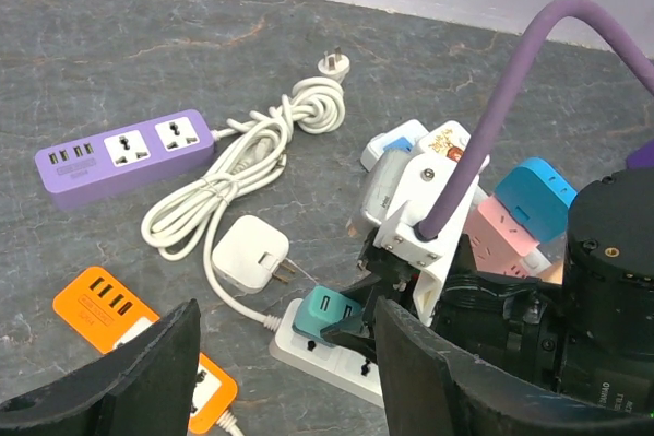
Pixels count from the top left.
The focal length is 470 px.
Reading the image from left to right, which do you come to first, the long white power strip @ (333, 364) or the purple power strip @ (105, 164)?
The purple power strip
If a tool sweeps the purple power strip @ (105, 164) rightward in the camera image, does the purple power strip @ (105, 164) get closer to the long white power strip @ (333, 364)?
Yes
